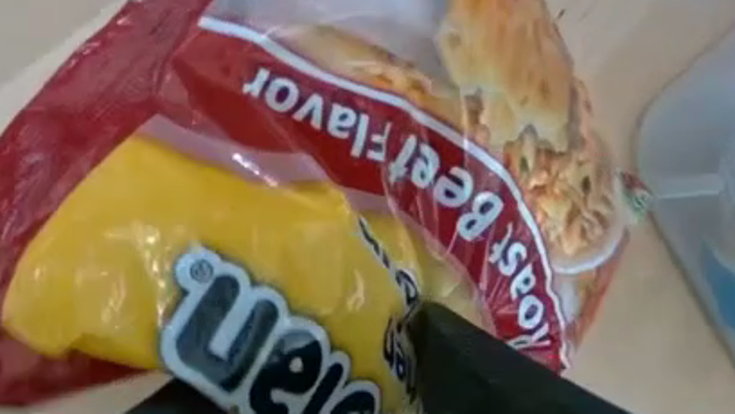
1. Which one is more in the foreground, point (29, 150) or point (707, 251)?
point (29, 150)
2. Does point (15, 198) lie farther from the camera than point (421, 265)? Reply YES or NO.
NO
3. Work out how far point (26, 359) is from the camera's viewpoint. Round it.
7 cm
4. Say the depth of point (389, 243). Round it.
9 cm
